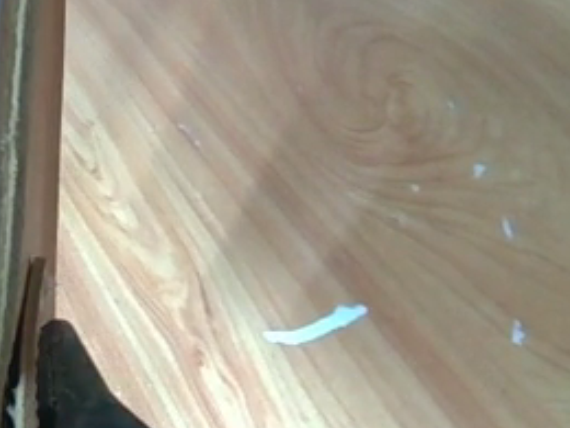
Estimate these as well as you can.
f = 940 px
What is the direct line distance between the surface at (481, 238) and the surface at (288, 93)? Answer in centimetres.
A straight line from the surface at (481, 238) to the surface at (288, 93) would be 7.2 centimetres long.
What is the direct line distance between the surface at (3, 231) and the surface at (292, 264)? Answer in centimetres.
A straight line from the surface at (3, 231) to the surface at (292, 264) would be 15.2 centimetres long.
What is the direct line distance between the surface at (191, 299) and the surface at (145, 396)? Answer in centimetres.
A straight line from the surface at (191, 299) to the surface at (145, 396) would be 3.6 centimetres long.
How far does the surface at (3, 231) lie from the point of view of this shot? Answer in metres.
The surface at (3, 231) sits 0.100 metres from the camera.
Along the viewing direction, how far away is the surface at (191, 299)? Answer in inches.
The z-distance from the camera to the surface at (191, 299) is 10.9 inches.
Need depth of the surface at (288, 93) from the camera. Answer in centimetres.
Seen from the camera, the surface at (288, 93) lies at a depth of 25.9 centimetres.
